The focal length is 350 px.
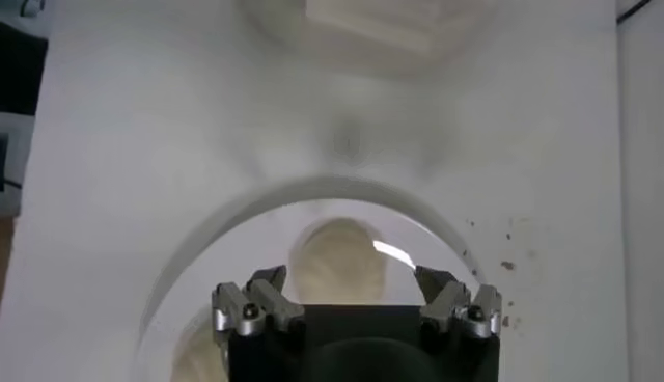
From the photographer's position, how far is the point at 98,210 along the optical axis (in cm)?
28.6

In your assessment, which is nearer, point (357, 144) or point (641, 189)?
point (357, 144)

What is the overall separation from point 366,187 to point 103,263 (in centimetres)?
23.7

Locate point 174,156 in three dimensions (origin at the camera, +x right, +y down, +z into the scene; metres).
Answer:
(-0.142, -0.034, 0.302)

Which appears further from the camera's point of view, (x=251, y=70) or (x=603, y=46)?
(x=603, y=46)

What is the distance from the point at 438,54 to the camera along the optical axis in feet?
1.185

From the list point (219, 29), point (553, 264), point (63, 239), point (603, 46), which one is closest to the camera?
point (63, 239)

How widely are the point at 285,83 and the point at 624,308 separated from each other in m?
0.429

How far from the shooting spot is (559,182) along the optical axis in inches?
14.69

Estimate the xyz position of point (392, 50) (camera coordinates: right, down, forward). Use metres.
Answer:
(0.058, -0.148, 0.352)

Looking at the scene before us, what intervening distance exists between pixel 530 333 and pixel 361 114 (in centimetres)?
28.1

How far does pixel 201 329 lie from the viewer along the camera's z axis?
275 millimetres

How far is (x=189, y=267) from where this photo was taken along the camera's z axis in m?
0.268

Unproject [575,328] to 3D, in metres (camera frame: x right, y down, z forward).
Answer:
(0.251, 0.140, 0.358)

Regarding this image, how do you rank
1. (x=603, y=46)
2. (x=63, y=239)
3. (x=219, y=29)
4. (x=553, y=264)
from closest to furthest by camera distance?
(x=63, y=239) → (x=219, y=29) → (x=553, y=264) → (x=603, y=46)

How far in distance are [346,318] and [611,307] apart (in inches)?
14.40

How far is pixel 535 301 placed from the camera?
0.354 m

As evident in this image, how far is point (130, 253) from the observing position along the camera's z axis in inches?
11.31

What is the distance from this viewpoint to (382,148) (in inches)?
13.36

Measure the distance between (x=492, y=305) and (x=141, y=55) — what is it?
338mm

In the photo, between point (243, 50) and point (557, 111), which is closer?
point (243, 50)

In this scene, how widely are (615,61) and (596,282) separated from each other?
0.849 feet

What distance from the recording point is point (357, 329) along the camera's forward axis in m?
0.150
